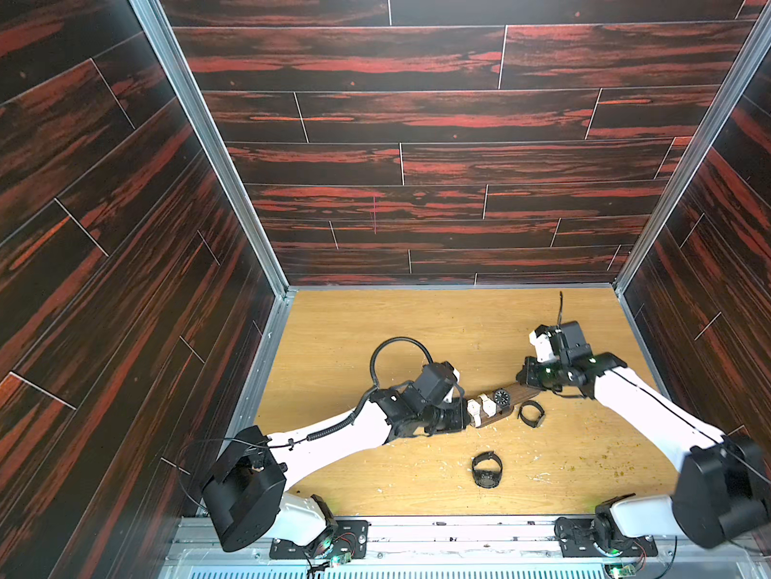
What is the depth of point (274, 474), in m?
0.422
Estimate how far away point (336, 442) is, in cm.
49.3
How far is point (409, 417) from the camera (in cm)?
58.4
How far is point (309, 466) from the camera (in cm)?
46.5
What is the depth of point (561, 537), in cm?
74.9
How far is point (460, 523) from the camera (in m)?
0.782
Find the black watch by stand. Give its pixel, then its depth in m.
(520, 414), 0.923 m
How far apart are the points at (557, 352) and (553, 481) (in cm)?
34.3
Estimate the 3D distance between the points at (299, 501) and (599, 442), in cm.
70.5
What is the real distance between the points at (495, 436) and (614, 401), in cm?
39.3
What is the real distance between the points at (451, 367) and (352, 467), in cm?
35.3
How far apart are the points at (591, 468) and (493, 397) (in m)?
0.286
